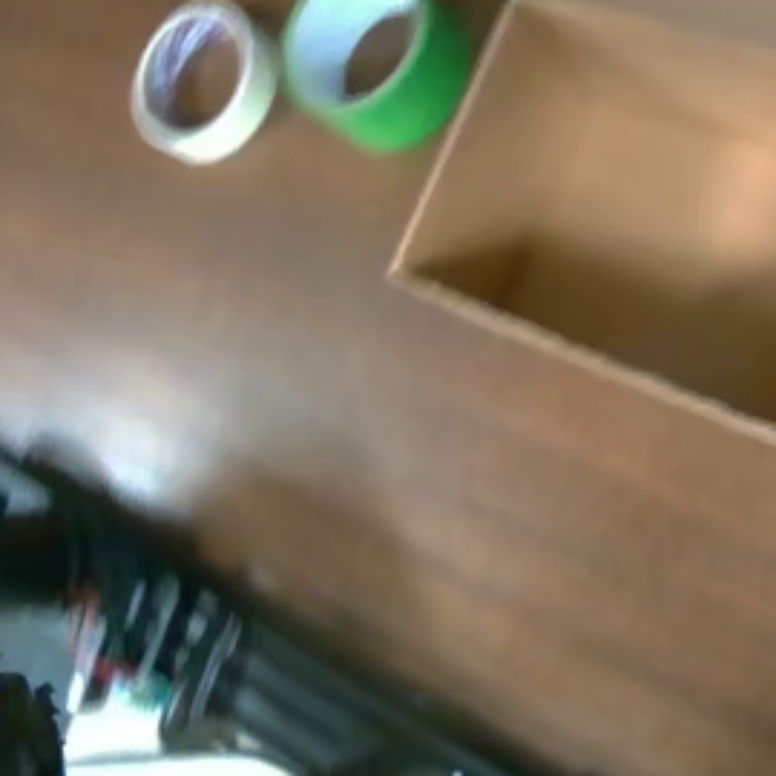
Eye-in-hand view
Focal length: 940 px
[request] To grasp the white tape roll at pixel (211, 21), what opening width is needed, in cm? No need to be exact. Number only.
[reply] 10
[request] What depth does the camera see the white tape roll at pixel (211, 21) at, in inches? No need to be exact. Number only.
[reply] 23
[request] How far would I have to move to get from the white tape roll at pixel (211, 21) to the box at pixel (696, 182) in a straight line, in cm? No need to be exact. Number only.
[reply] 33
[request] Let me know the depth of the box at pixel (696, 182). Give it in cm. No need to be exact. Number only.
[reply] 46
